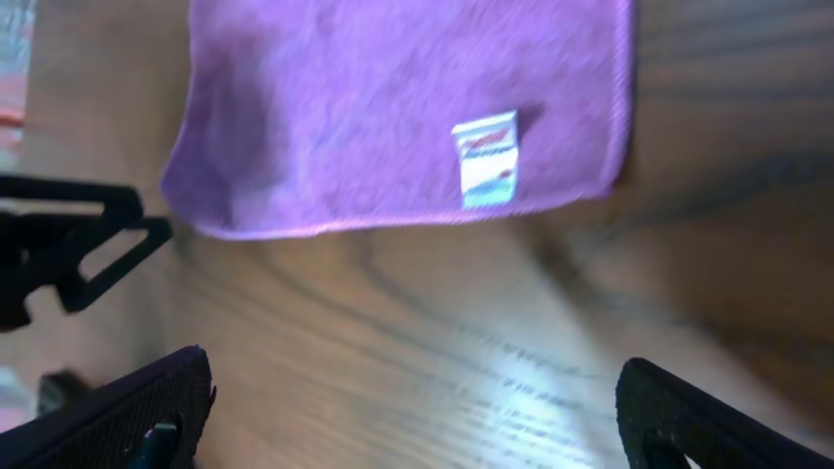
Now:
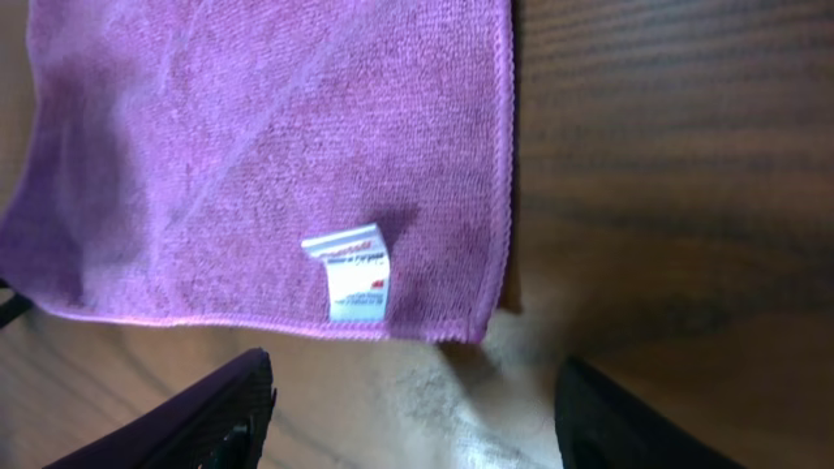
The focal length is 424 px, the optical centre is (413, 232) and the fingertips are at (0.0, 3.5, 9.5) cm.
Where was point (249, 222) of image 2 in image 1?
[390, 136]
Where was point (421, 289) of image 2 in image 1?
[546, 172]
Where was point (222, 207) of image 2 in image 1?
[368, 124]
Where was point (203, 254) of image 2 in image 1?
[349, 166]
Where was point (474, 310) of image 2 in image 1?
[600, 175]
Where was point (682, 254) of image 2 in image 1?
[789, 114]
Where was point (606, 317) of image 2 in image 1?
[716, 175]
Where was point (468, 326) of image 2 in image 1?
[595, 187]
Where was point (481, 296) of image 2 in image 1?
[606, 164]
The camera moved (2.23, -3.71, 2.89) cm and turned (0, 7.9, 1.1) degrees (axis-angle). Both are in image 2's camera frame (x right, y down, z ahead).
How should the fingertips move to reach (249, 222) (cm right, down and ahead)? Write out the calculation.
Match in image 1: (390, 136)
Lens distortion: small
With the camera's turn undone = (390, 136) rotated by (0, -7.9, -1.1) degrees = (329, 135)
Shift in y = 135 - 222 = -87 px
Pixels from centre = 135 - 232 = -97 px
Depth = (focal length * move down - pixels from centre * move ahead) / shift = (424 * (-3.71) - (-97) * 2.89) / (-87) = (-1573.04 - (-280.33)) / (-87) = -1292.71 / (-87) = 14.9 cm
Right of the camera = (x - centre x) * depth / focal length = (249 - 413) * 14.9 / 424 = -5.8 cm
Down from the camera = (y - centre y) * depth / focal length = (222 - 232) * 14.9 / 424 = -0.4 cm
From the fingertips = (right, down, depth) - fingertips = (-5.8, -0.4, 14.9) - (0.0, 3.5, 9.5) = (-5.8, -3.9, 5.4) cm
Is that point where the fingertips would close? no
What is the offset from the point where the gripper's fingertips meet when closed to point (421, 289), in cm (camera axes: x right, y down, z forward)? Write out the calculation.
Match in image 1: (546, 172)
Lens distortion: small
With the camera's turn undone = (546, 172) rotated by (0, -7.9, -1.1) degrees = (483, 172)
Shift in y = 172 - 289 = -117 px
Pixels from centre = 172 - 232 = -60 px
Depth = (focal length * move down - pixels from centre * move ahead) / shift = (424 * (-3.71) - (-60) * 2.89) / (-117) = (-1573.04 - (-173.4)) / (-117) = -1399.64 / (-117) = 12.0 cm
Right of the camera = (x - centre x) * depth / focal length = (421 - 413) * 12.0 / 424 = 0.2 cm
Down from the camera = (y - centre y) * depth / focal length = (289 - 232) * 12.0 / 424 = 1.6 cm
From the fingertips = (right, down, depth) - fingertips = (0.2, 1.6, 12.0) - (0.0, 3.5, 9.5) = (0.2, -1.9, 2.5) cm
Is that point where the fingertips would close? no
